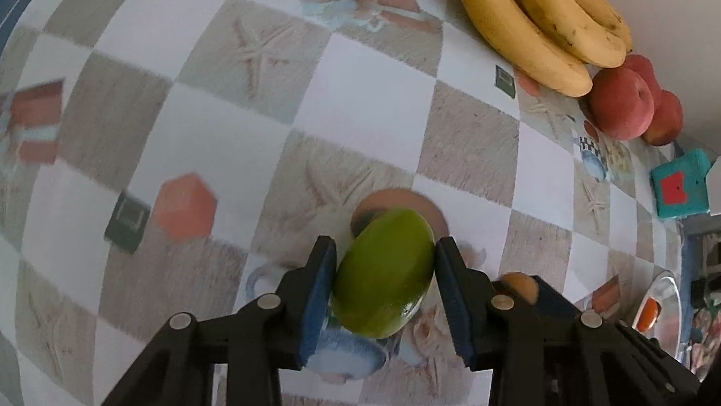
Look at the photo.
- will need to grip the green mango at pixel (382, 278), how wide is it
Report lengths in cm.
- Around 3 centimeters.
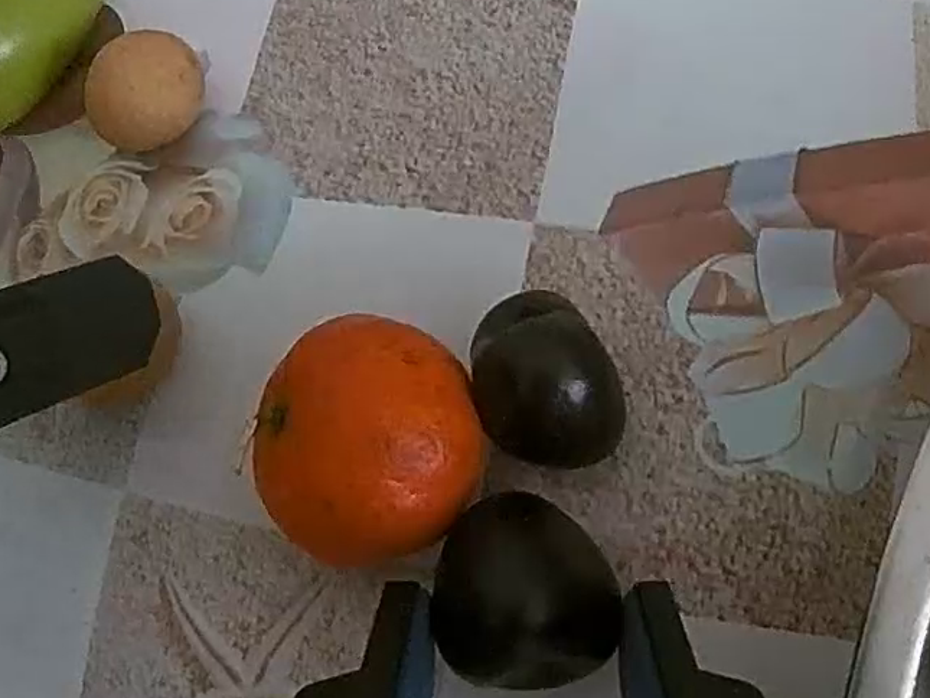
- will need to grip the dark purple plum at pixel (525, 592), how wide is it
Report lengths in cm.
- Around 3 centimeters.
